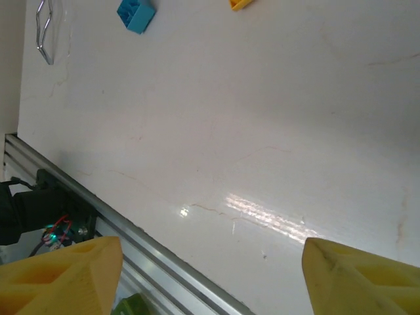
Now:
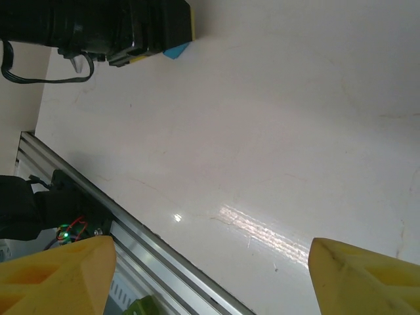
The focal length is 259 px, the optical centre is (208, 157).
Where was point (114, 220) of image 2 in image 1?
[98, 216]
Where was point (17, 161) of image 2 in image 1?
[4, 164]
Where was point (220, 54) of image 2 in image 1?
[186, 20]
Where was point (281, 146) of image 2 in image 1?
[259, 115]
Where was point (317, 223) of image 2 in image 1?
[306, 200]
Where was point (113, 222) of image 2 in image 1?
[98, 219]
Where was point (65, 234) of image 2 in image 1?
[52, 235]
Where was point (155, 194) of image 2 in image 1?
[135, 185]
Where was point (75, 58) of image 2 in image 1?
[47, 49]
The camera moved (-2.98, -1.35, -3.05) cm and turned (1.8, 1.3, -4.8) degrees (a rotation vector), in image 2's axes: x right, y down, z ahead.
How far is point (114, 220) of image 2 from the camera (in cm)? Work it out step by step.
Match in image 1: (98, 216)
Lens distortion: small
Without the rotation = (98, 216) rotated by (-1.8, -1.3, 4.8) degrees = (85, 215)
Shift in x = 85 - 114 = -29 px
Pixels from centre = 85 - 208 = -123 px
Depth = (focal length × move right - pixels from centre × move ahead) / shift = (259 × (-2.98) - (-123) × (-3.05)) / (-29) = (-771.82 - 375.15) / (-29) = -1146.97 / (-29) = 39.6 cm
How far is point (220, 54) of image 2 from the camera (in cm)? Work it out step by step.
Match in image 1: (186, 20)
Lens distortion: small
Without the rotation = (186, 20) rotated by (-1.8, -1.3, 4.8) degrees = (192, 28)
Shift in x = 192 - 220 = -28 px
Pixels from centre = 192 - 208 = -16 px
Depth = (focal length × move right - pixels from centre × move ahead) / shift = (259 × (-2.98) - (-16) × (-3.05)) / (-28) = (-771.82 - 48.8) / (-28) = -820.62 / (-28) = 29.3 cm
